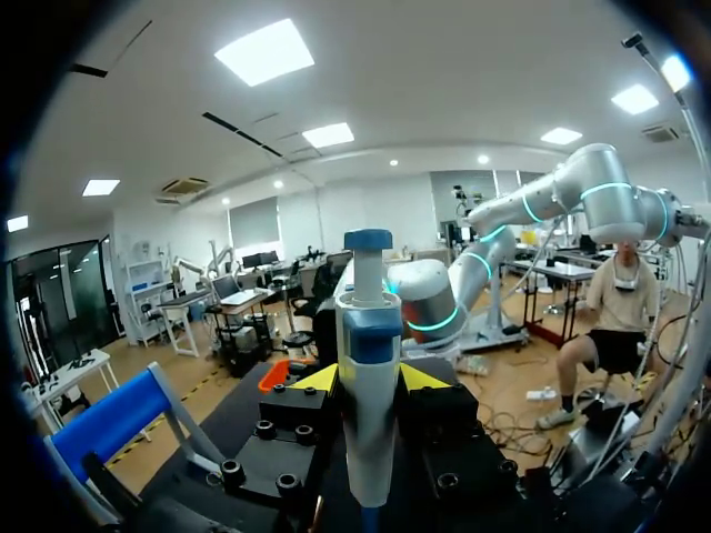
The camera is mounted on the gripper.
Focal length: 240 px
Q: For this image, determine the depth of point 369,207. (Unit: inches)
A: 201.4 in
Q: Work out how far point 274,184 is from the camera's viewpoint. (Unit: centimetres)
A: 434.3 cm
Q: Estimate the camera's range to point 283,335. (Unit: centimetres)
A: 299.9 cm
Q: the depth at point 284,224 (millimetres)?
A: 5345 mm
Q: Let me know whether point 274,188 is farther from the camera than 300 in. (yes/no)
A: no
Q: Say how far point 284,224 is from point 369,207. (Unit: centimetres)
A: 206.3 cm
